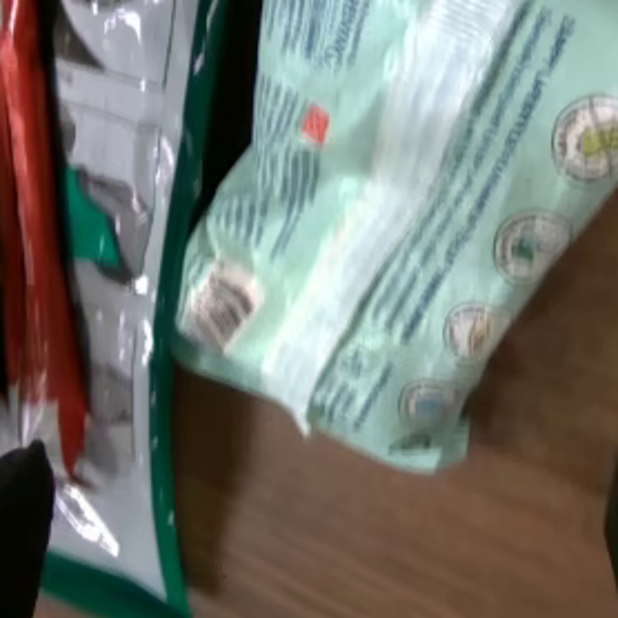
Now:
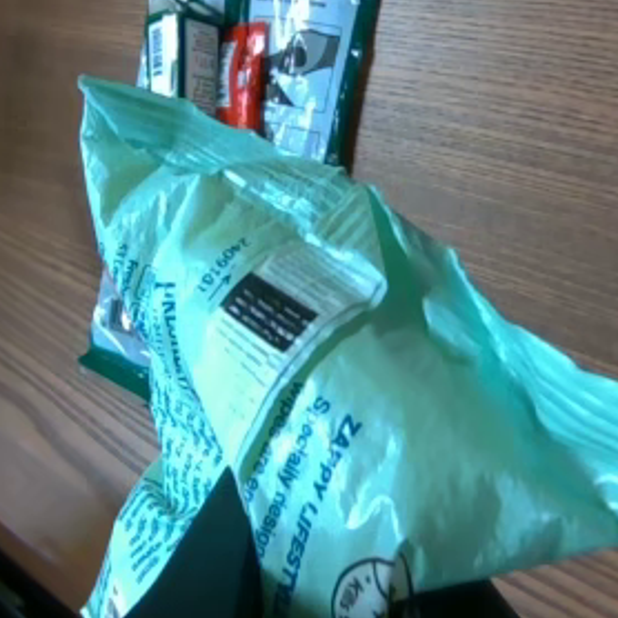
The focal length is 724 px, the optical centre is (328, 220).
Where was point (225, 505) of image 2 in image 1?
on the gripper
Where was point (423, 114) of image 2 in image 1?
hidden
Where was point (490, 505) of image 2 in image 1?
moved
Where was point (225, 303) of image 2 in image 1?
moved
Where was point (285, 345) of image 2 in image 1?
moved
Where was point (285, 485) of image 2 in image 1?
moved
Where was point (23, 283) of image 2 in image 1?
out of view
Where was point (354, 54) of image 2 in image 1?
out of view
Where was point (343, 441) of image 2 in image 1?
moved
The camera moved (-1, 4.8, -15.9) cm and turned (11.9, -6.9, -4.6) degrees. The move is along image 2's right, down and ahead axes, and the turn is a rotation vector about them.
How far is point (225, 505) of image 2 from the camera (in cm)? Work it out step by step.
Match in image 1: it moves with the camera, so can't triangulate
Estimated depth ≈ 7.5 cm
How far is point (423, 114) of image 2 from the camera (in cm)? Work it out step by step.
Match in image 1: hidden, so can't triangulate
Estimated depth ≈ 31.2 cm
